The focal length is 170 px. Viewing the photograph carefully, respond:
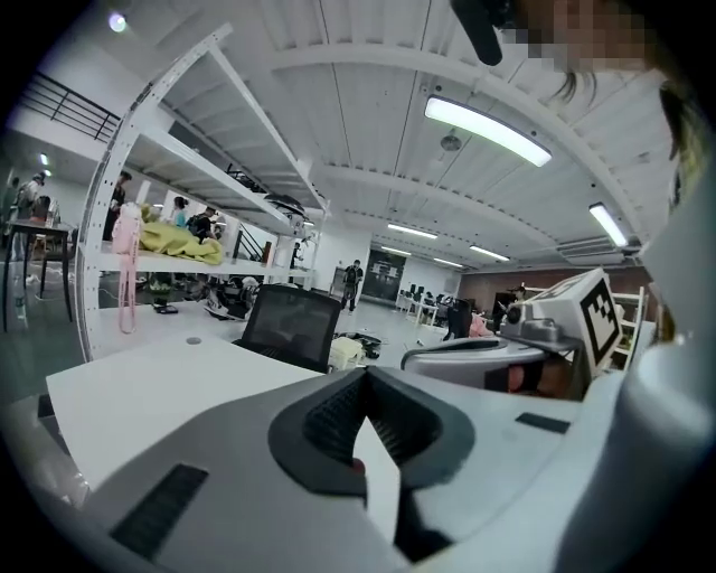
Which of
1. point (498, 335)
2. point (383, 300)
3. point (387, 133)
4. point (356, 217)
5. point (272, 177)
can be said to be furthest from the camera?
point (383, 300)

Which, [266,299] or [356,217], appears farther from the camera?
[356,217]

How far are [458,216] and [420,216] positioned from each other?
88.6cm

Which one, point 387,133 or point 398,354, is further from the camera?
point 398,354

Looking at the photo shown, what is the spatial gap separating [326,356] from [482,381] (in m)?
0.82

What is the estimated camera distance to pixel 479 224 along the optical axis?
10.365 ft

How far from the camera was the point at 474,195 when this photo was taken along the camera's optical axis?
7.575 feet

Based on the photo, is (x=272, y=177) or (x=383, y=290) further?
(x=383, y=290)

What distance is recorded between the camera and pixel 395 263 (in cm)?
513.0

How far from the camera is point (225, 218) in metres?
3.23

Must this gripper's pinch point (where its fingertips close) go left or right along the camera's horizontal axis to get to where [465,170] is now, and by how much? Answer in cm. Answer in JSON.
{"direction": "right", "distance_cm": 145.6}

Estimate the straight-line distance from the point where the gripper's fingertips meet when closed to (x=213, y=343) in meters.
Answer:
0.72

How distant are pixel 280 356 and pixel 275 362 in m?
0.28

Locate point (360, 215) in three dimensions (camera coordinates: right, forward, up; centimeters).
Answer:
(1.1, 443.2, 191.7)

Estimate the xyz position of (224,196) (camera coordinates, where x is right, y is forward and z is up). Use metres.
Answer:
(-0.884, 0.850, 0.579)

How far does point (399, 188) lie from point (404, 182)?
0.426 feet

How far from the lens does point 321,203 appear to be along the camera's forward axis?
182.9 cm

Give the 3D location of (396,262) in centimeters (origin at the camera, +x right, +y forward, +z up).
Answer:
(111.7, 512.4, 70.7)

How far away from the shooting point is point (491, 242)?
147.12 inches

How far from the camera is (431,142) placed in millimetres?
1605

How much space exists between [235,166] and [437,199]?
283.1 centimetres

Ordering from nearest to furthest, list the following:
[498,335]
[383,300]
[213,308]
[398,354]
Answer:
[498,335]
[213,308]
[398,354]
[383,300]

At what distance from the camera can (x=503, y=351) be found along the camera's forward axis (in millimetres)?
91

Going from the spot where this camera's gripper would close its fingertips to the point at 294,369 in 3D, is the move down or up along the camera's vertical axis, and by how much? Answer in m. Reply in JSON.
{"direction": "down", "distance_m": 0.242}

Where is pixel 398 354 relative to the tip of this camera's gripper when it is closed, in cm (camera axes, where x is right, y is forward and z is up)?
(68.2, 276.8, -118.8)

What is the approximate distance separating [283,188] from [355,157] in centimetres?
137.5

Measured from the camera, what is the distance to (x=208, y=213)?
3001 millimetres
